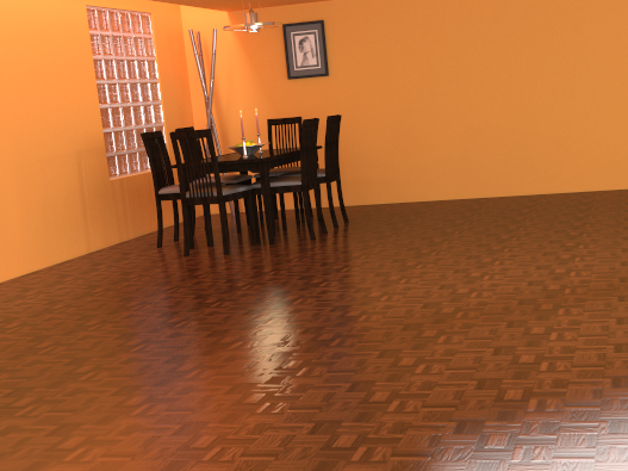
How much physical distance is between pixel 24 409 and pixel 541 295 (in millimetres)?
2251

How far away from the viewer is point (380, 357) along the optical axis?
12.4ft

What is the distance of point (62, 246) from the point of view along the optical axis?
286 inches

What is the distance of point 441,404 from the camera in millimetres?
3129

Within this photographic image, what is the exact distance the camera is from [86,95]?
7715 mm

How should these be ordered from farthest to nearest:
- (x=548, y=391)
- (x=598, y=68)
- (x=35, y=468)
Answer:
1. (x=598, y=68)
2. (x=548, y=391)
3. (x=35, y=468)

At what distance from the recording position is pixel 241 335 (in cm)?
438

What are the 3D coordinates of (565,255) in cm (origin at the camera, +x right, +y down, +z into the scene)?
(134, 11, 557)

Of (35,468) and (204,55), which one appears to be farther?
(204,55)

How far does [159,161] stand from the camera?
759 cm

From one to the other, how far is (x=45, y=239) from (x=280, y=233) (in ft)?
5.40

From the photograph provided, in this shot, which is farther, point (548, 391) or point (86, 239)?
point (86, 239)

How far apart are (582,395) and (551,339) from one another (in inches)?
28.6

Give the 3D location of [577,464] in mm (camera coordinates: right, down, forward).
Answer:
(644, 559, 2522)

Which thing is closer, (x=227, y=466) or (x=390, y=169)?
(x=227, y=466)

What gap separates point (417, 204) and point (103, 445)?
5.97 meters

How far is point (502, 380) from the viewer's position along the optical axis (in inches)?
131

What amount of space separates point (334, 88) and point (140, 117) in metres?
1.66

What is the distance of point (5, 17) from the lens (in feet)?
22.4

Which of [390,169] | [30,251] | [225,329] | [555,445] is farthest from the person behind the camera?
[390,169]

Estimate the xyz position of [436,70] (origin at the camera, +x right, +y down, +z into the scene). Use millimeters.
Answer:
(1017, -1352, 8808)

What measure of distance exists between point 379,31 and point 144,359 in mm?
5379

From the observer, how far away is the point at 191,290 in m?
5.61
